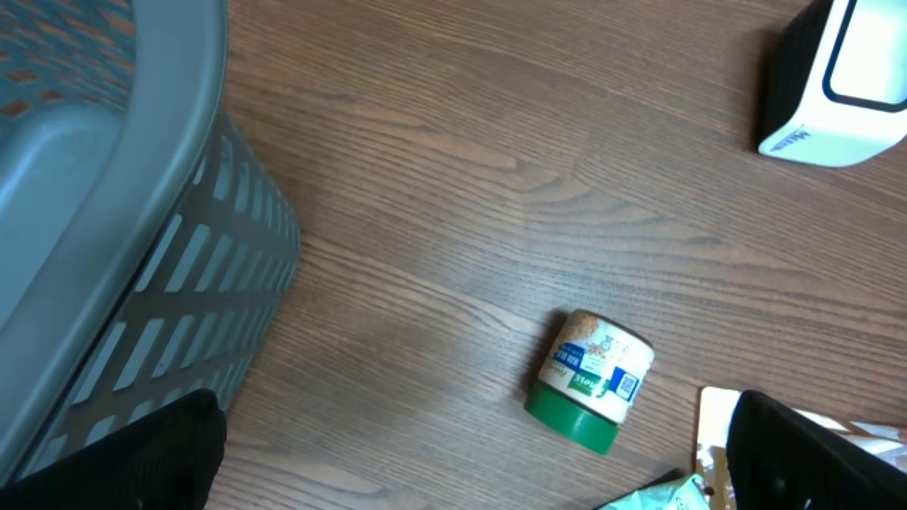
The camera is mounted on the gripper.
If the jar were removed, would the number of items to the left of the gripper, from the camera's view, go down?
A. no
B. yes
A. no

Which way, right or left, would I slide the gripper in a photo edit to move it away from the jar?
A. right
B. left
B. left

